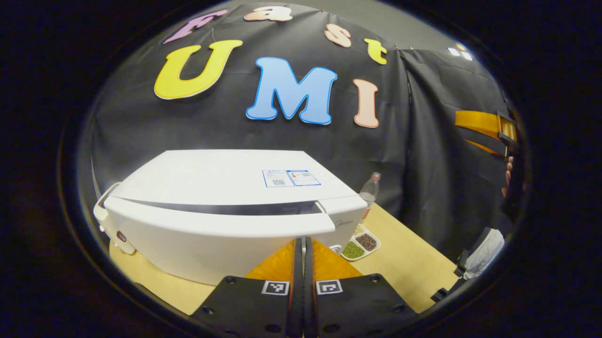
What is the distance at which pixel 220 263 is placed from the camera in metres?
0.136

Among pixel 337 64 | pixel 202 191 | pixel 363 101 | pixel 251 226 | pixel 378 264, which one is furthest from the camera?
pixel 363 101

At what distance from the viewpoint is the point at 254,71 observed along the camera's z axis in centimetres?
42.6

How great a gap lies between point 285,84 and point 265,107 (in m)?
0.136

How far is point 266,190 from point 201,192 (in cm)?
8.9

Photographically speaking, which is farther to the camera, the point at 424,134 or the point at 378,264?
the point at 424,134

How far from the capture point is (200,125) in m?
0.418

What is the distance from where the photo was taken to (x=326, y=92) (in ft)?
1.846

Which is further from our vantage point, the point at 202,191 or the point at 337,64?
the point at 337,64

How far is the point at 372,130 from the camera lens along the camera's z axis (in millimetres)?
707

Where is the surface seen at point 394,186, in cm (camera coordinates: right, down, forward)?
(60.9, 10.4, 84.5)

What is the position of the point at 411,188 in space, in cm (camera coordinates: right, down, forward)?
(72.8, 11.6, 80.1)

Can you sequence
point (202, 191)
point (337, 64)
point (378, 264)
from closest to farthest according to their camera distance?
point (202, 191)
point (378, 264)
point (337, 64)

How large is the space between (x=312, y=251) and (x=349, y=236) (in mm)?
148

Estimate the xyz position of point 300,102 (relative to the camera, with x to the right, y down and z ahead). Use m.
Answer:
(-0.006, -0.318, 0.536)

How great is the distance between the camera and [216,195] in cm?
16.5

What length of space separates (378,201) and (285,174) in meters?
0.803

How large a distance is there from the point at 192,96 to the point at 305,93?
44.4cm

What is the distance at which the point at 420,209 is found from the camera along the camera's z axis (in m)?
0.724

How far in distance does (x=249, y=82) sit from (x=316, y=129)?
1.149ft

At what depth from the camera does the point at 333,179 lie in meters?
0.267

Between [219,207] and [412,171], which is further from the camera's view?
[412,171]

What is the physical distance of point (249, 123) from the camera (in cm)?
49.6
